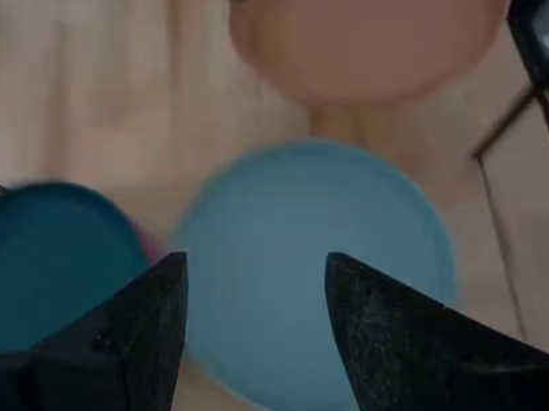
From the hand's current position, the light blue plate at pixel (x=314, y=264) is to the right.
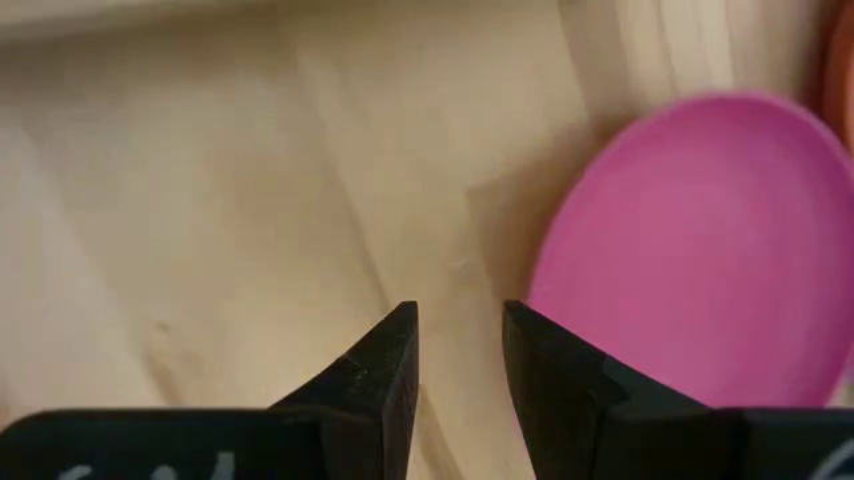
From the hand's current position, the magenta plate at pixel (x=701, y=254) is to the right.
